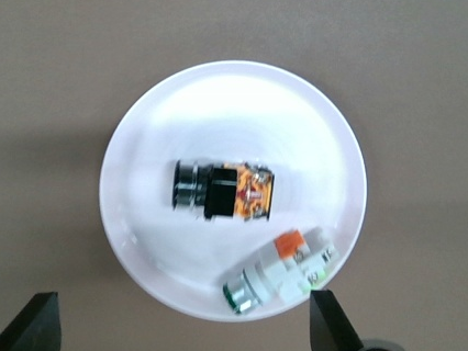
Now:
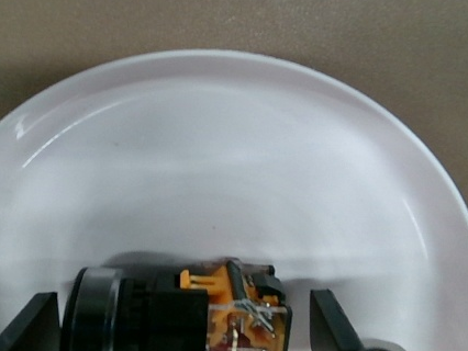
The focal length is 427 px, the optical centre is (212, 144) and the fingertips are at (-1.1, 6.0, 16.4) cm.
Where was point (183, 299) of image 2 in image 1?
[226, 171]
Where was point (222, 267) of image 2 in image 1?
[242, 164]
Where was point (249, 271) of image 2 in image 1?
[256, 165]
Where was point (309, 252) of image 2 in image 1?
[284, 160]
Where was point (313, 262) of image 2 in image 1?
[286, 165]
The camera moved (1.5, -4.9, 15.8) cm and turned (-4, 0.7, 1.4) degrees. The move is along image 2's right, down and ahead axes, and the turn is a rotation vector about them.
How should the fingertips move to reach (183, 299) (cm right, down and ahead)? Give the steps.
In image 1: (226, 171)
Lens distortion: small
Without the rotation = (226, 171) rotated by (4, -0.7, -1.4) degrees = (221, 141)
Disparity in y = 141 - 299 = -158 px
Pixels from centre = 141 - 144 = -3 px
Depth = (focal length * move down - pixels from centre * move ahead) / disparity = (427 * (-4.9) - (-3) * 15.8) / (-158) = (-2092.3 - (-47.4)) / (-158) = -2044.9 / (-158) = 12.9 cm
Right of the camera = (x - centre x) * depth / focal length = (183 - 212) * 12.9 / 427 = -0.9 cm
Down from the camera = (y - centre y) * depth / focal length = (299 - 144) * 12.9 / 427 = 4.7 cm
From the fingertips = (right, down, depth) - fingertips = (-0.9, 4.7, 12.9) - (-1.1, 6.0, 16.4) = (0.2, -1.3, -3.5) cm
Is that point where the fingertips would close? maybe
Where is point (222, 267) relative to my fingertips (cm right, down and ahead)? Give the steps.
In image 1: (242, 164)
Lens distortion: small
Without the rotation = (242, 164) rotated by (4, -0.7, -1.4) degrees = (237, 133)
Disparity in y = 133 - 267 = -134 px
Pixels from centre = 133 - 144 = -11 px
Depth = (focal length * move down - pixels from centre * move ahead) / disparity = (427 * (-4.9) - (-11) * 15.8) / (-134) = (-2092.3 - (-173.8)) / (-134) = -1918.5 / (-134) = 14.3 cm
Right of the camera = (x - centre x) * depth / focal length = (222 - 212) * 14.3 / 427 = 0.3 cm
Down from the camera = (y - centre y) * depth / focal length = (267 - 144) * 14.3 / 427 = 4.1 cm
From the fingertips = (right, down, depth) - fingertips = (0.3, 4.1, 14.3) - (-1.1, 6.0, 16.4) = (1.4, -1.9, -2.1) cm
Is that point where the fingertips would close? no
